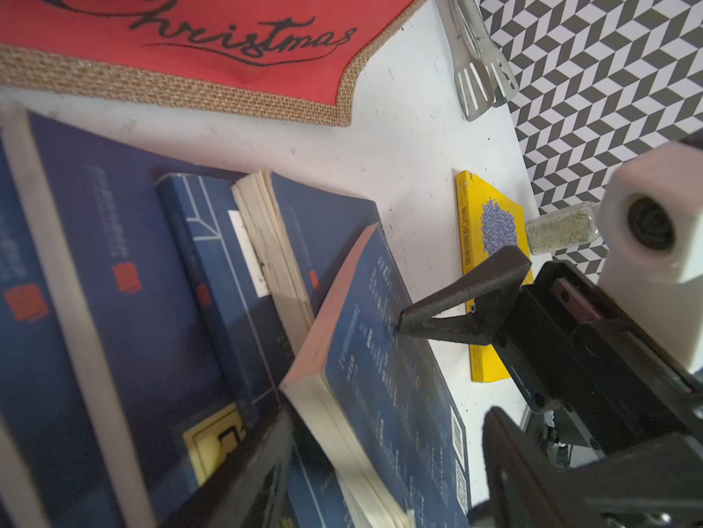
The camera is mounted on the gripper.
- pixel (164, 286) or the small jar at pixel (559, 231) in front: pixel (164, 286)
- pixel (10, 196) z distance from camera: 73 mm
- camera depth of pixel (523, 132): 570 mm
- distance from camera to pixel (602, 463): 103 mm
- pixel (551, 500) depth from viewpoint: 59 mm
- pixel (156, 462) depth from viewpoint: 81 mm
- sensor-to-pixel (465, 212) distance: 323 mm
